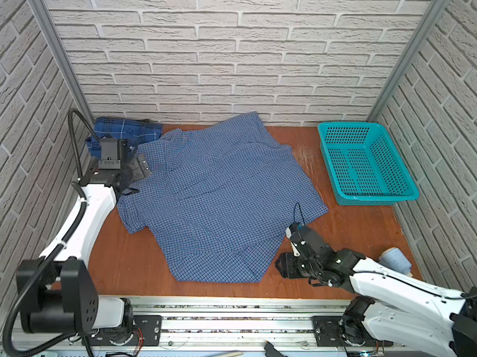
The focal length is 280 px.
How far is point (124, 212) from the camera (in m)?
0.970
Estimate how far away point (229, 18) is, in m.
0.917
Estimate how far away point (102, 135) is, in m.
1.052
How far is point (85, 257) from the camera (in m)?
0.456
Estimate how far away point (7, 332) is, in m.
0.370
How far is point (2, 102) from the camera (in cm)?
73.1
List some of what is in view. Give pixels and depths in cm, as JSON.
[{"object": "teal plastic basket", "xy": [363, 166], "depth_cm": 112.7}]
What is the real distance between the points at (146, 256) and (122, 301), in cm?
22.6
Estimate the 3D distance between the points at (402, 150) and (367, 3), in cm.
52.4
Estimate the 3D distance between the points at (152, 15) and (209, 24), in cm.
18.3
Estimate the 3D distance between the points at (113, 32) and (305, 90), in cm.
74.2
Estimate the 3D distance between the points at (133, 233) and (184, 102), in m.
0.557
